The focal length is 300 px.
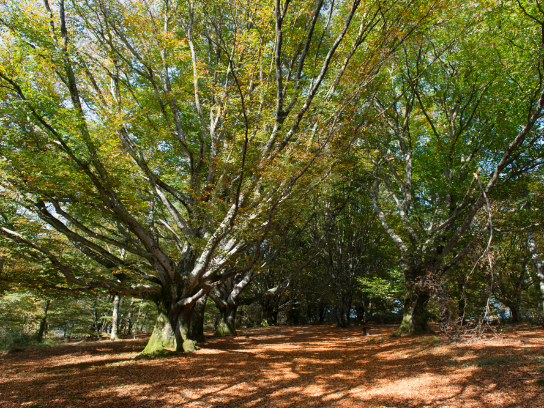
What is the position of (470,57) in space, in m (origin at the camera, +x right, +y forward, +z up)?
(6.54, 9.64, 4.80)

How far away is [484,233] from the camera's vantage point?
20.8 feet

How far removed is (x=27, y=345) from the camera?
1216 cm

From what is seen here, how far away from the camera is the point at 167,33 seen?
8330 millimetres

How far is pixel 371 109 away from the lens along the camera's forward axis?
33.2 ft

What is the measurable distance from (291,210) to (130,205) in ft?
15.6

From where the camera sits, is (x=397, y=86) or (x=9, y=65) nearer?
(x=9, y=65)

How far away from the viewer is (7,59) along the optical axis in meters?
6.29

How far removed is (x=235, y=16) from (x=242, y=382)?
9055mm

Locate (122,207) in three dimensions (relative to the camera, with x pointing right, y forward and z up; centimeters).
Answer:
(-359, 714, -9)

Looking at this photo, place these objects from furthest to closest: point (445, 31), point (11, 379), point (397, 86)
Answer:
point (397, 86), point (445, 31), point (11, 379)

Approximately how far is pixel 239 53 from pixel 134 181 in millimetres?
5382

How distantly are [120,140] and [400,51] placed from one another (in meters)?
9.03

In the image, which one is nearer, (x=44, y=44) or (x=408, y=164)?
(x=44, y=44)

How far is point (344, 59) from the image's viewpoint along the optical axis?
24.5 ft

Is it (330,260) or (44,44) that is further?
(330,260)

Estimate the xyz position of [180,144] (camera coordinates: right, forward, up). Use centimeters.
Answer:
(-302, 979, 197)

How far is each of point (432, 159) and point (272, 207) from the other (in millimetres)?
8397

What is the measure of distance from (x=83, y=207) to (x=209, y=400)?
6121 mm

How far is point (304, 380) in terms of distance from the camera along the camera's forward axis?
238 inches

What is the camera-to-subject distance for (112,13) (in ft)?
27.0

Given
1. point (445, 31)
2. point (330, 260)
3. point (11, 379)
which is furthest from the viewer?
point (330, 260)

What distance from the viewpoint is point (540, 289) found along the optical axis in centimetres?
1440
